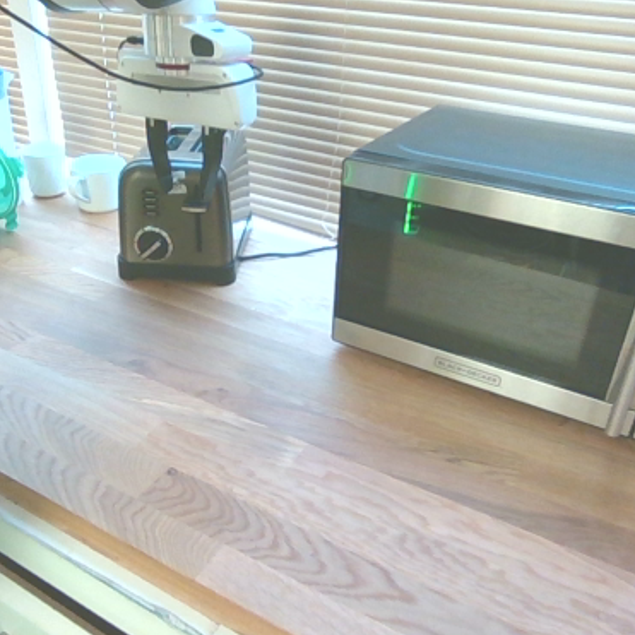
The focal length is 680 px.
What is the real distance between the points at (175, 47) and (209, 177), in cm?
15.8
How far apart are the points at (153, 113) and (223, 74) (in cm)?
13.1
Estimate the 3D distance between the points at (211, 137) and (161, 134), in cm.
8.2
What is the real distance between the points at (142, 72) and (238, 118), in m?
0.153
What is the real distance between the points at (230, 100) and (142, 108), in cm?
14.1
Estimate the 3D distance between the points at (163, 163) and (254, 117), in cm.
15.4
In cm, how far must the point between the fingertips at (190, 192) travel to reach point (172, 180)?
3.7
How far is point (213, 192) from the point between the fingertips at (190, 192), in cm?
4.5
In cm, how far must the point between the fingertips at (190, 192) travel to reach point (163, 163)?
5.1
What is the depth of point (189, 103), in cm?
81.9
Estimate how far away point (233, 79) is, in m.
0.764
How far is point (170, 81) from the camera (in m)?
0.826
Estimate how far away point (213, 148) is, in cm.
83.3
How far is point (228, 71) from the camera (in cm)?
76.2
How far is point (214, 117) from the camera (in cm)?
80.5
